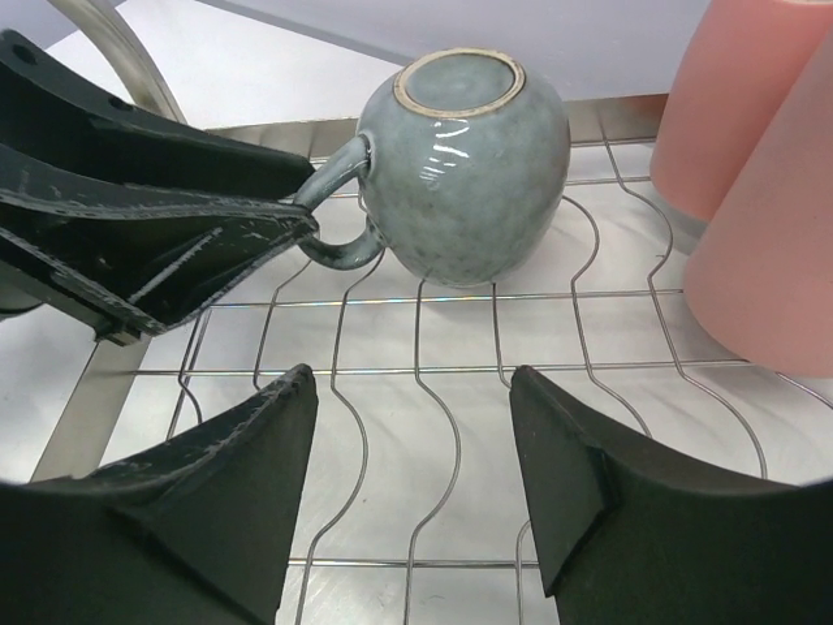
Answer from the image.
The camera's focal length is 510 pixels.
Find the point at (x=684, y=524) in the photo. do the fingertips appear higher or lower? Higher
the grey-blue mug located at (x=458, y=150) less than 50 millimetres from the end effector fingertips No
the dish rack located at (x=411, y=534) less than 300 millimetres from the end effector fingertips Yes
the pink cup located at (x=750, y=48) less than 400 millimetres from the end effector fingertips Yes
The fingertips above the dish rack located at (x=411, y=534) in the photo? Yes
